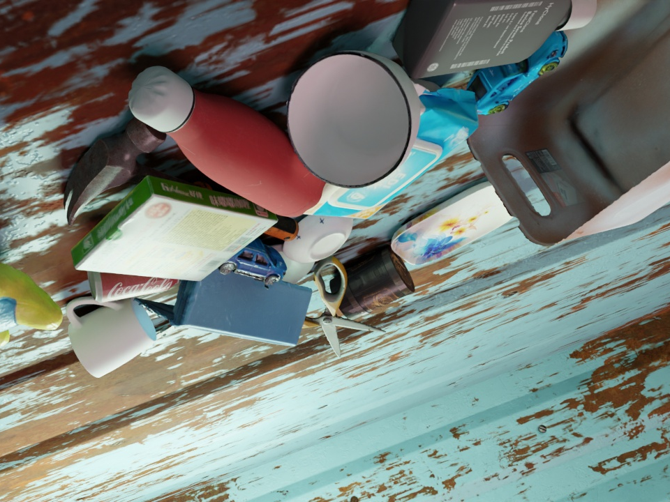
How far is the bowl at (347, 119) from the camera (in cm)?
55.9
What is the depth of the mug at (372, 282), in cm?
101.3
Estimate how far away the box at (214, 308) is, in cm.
86.7
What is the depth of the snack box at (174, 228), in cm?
64.6
